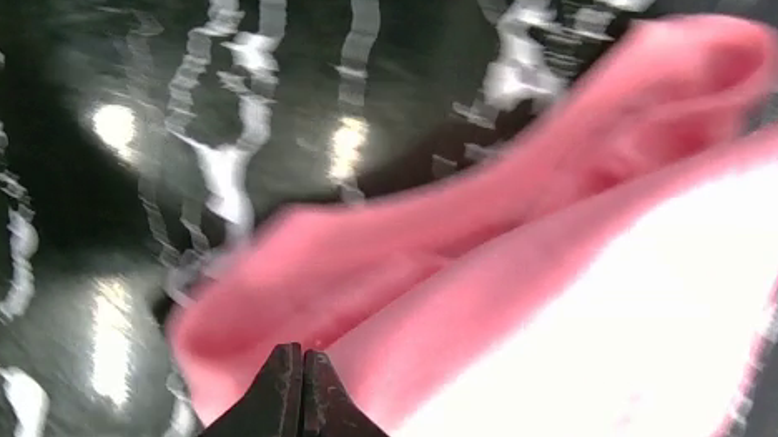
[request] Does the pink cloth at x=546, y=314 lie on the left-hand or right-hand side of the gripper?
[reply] right
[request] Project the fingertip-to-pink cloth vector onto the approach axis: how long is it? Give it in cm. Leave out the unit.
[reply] 3.4
